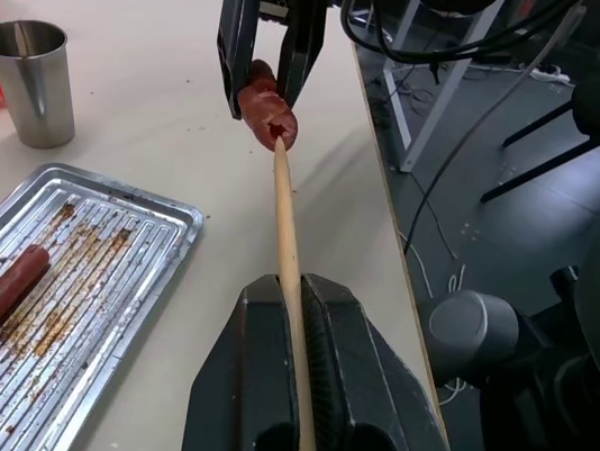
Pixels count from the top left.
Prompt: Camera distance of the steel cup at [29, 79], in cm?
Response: approximately 32.9 centimetres

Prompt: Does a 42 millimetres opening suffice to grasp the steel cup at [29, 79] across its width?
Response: nope

